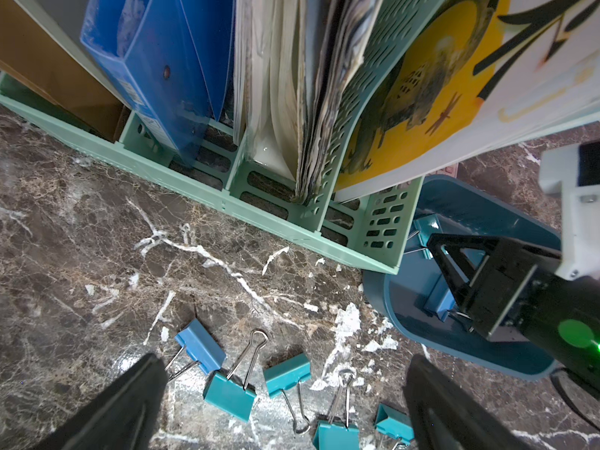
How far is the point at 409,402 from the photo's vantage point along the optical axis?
0.322 ft

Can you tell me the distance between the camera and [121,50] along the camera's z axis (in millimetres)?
107

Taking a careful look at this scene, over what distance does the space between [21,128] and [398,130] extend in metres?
0.348

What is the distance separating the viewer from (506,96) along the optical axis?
117 mm

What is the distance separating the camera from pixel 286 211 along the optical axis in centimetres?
29.4

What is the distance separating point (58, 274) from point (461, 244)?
0.379 metres

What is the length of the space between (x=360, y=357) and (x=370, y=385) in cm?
3.4

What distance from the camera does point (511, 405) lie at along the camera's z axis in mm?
370

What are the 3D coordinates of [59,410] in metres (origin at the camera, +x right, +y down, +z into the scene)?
(-0.227, 0.164, 0.221)

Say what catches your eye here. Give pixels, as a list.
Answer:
- mint-green file organizer [282,229]

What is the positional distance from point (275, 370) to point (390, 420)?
0.492ft

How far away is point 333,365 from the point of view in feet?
0.989

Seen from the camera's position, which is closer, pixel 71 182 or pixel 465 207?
pixel 71 182

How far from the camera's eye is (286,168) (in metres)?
0.269

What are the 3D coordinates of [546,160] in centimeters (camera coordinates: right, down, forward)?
(17.9, -4.4, 19.7)

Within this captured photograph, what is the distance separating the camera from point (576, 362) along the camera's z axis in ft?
0.523

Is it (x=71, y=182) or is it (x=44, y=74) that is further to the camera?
(x=71, y=182)

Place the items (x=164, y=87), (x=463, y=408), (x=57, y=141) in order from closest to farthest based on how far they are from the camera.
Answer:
(x=463, y=408) < (x=164, y=87) < (x=57, y=141)
